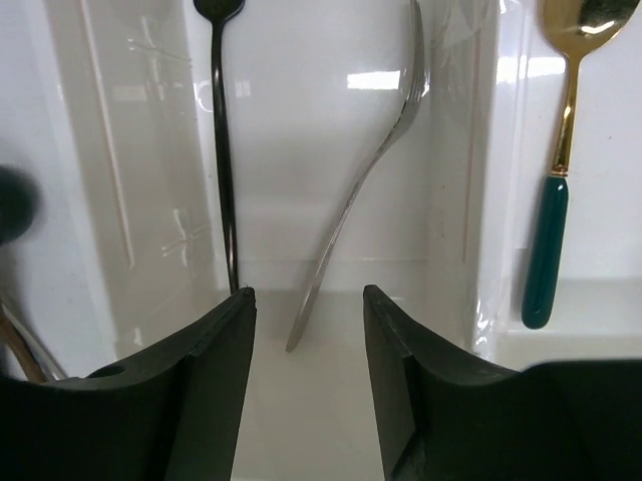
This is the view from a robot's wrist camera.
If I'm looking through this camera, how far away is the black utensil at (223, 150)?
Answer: 211mm
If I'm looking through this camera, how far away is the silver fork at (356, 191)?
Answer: 208mm
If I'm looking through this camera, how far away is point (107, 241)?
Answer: 144mm
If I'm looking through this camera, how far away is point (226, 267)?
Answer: 232mm
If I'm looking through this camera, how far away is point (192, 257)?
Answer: 206mm
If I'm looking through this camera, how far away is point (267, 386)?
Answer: 254mm
